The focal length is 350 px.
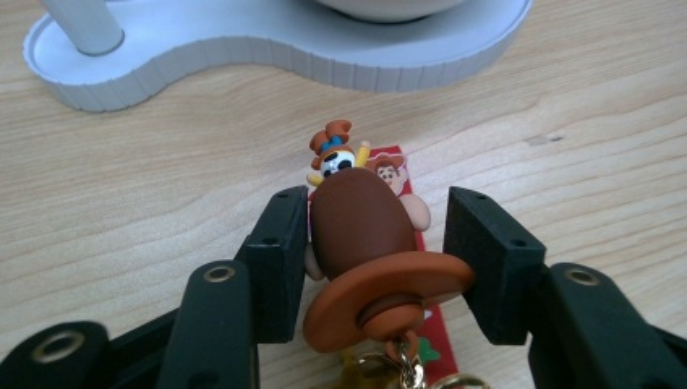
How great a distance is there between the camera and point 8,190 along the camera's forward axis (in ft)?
0.444

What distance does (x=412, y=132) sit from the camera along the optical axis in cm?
15.6

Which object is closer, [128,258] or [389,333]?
[389,333]

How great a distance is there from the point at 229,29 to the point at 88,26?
2.15 inches

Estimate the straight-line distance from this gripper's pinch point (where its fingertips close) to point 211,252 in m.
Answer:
0.062

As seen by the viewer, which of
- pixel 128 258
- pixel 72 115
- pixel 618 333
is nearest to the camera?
pixel 618 333

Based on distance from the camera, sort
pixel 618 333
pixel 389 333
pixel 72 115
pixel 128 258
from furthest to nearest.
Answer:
pixel 72 115 → pixel 128 258 → pixel 389 333 → pixel 618 333

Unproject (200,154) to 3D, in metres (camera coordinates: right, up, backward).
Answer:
(-0.060, 0.017, -0.146)

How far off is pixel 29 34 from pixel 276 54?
104mm

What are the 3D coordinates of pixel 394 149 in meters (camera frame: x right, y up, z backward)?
(0.022, 0.019, -0.150)

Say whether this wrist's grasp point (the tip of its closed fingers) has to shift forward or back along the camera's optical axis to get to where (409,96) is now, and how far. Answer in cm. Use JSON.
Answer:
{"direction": "forward", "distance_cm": 5.1}

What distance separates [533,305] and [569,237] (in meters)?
0.085

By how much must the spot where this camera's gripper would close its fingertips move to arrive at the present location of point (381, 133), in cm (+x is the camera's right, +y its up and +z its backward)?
(0.7, 3.4, -4.1)

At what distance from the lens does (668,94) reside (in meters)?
0.172

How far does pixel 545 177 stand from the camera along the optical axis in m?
0.149

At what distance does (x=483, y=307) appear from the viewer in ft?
0.258

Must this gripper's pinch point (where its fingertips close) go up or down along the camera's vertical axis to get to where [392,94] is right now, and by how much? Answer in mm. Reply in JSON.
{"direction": "up", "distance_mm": 54}

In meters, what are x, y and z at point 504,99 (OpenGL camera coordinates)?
(0.076, 0.045, -0.166)

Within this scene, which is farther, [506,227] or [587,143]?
[587,143]

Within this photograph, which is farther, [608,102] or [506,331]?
[608,102]

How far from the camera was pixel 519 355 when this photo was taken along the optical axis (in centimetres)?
11.8

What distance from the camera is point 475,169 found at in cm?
14.9

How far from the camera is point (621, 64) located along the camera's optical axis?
180mm

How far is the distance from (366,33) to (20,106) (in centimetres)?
15.6

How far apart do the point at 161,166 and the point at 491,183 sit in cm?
13.6

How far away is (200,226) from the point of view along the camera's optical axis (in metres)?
0.133

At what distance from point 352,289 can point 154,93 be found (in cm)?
14.0
